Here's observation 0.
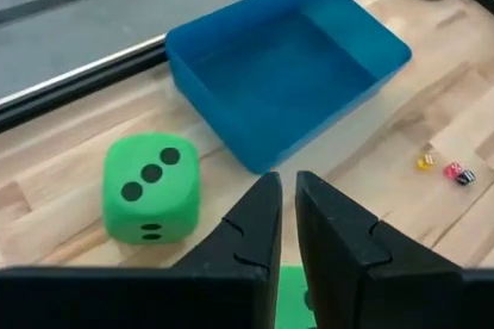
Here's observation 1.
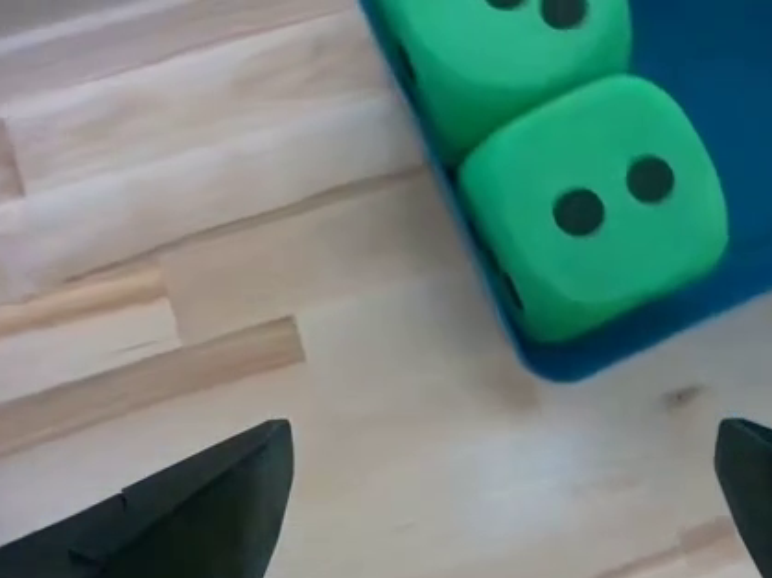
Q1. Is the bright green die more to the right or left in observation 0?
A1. Left.

